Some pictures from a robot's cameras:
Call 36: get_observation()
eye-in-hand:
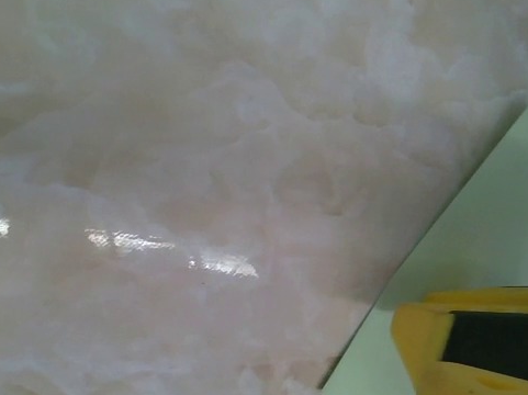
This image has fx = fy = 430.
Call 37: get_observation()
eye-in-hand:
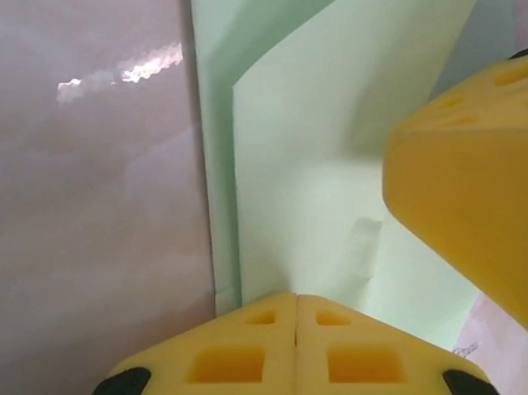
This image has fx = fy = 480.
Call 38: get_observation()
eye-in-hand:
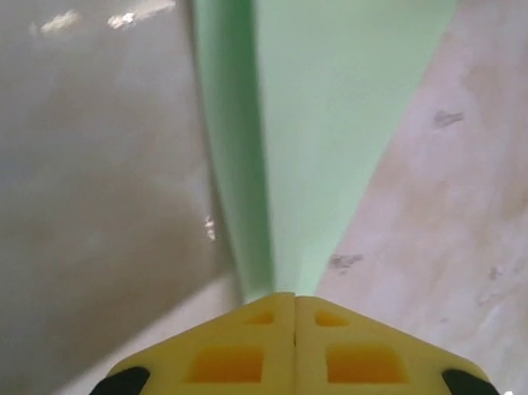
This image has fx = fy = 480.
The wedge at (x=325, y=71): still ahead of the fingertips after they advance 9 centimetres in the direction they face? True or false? False
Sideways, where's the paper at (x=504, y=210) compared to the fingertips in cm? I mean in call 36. 16.0 to the right
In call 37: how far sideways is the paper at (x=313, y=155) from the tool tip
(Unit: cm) 0.3 to the right
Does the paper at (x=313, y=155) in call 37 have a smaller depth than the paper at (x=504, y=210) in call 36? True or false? True
